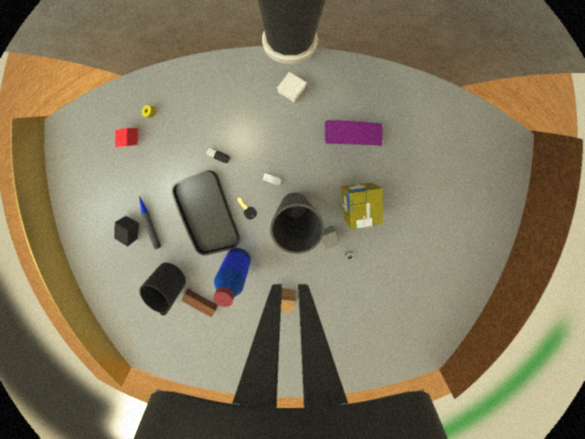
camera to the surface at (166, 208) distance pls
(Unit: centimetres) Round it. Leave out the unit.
35

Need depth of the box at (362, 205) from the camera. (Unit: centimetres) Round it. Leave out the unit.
31

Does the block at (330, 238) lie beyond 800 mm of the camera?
No

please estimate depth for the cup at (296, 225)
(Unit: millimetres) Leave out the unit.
336

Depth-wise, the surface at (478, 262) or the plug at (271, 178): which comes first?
plug at (271, 178)

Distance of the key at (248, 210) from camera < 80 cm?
Yes

